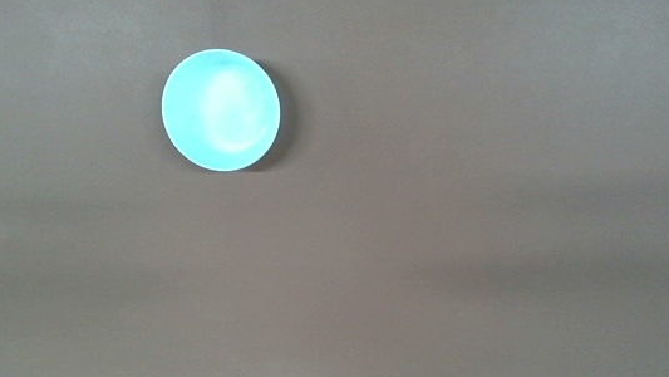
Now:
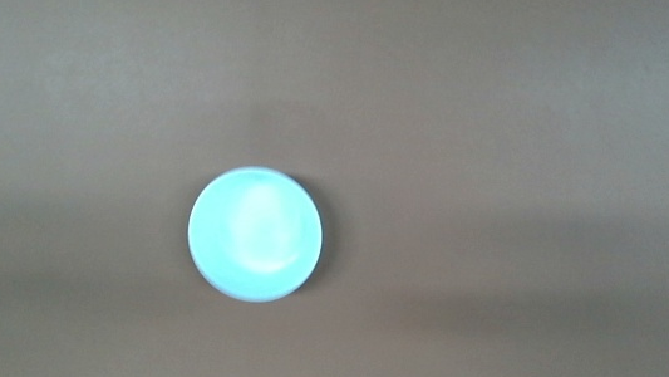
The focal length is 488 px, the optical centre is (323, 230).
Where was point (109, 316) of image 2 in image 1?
[100, 202]
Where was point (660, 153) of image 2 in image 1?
[583, 19]
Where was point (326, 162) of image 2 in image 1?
[282, 46]
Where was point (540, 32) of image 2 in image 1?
out of view
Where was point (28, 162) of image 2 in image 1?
[14, 63]
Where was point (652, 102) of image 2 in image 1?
out of view
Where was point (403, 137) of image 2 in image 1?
[349, 17]
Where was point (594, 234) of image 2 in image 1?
[526, 99]
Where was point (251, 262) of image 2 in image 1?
[221, 143]
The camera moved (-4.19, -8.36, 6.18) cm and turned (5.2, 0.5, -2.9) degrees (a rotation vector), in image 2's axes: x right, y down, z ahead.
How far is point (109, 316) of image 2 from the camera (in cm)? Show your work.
In image 1: (100, 202)
Lens distortion: small
Without the rotation = (100, 202) rotated by (-5.2, -0.5, 2.9) degrees = (96, 235)
Shift in y = 235 - 316 = -81 px
Pixels from centre = 235 - 230 = 5 px
Depth = (focal length * move down - pixels from centre * move ahead) / shift = (488 * (-8.36) - 5 * 6.18) / (-81) = (-4079.68 - 30.9) / (-81) = -4110.58 / (-81) = 50.7 cm
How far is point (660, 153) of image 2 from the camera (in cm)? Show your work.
In image 1: (583, 19)
Lens distortion: small
Without the rotation = (583, 19) rotated by (-5.2, -0.5, 2.9) degrees = (578, 83)
Shift in x = 578 - 660 = -82 px
Pixels from centre = 578 - 323 = 255 px
Depth = (focal length * move right - pixels from centre * move ahead) / shift = (488 * (-4.19) - 255 * 6.18) / (-82) = (-2044.72 - 1575.9) / (-82) = -3620.62 / (-82) = 44.2 cm
